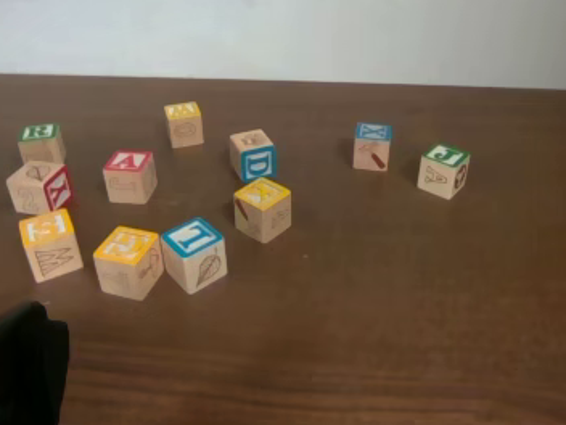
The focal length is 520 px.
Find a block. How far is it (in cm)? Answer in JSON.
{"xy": [192, 242], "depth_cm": 33.1}
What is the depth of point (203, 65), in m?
0.636
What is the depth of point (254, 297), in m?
0.333
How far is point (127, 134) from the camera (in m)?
0.515
